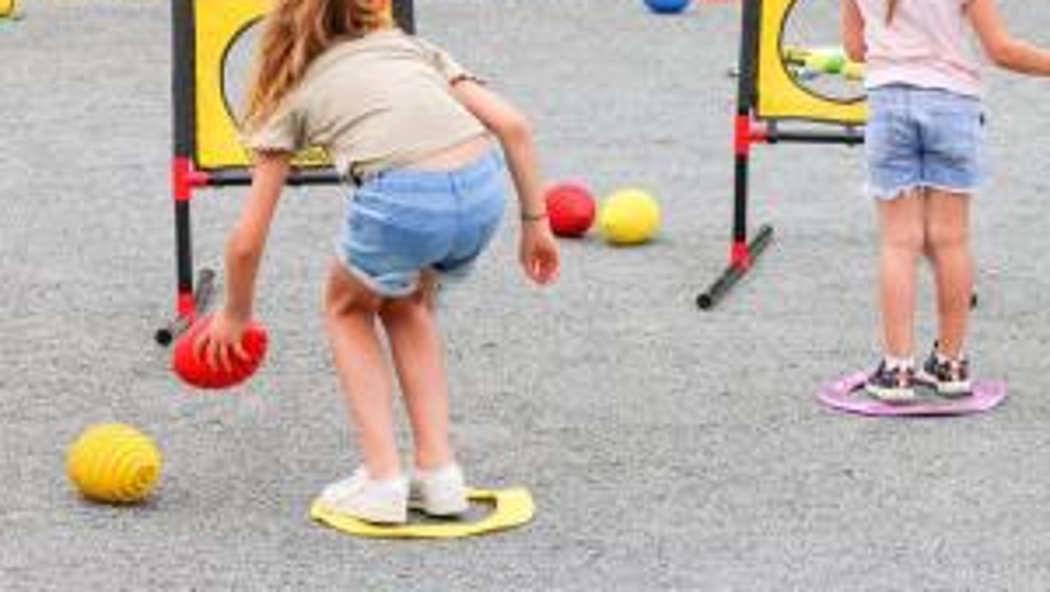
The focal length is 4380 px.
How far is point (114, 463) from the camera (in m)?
8.547
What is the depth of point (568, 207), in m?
12.402
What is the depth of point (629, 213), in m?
12.280
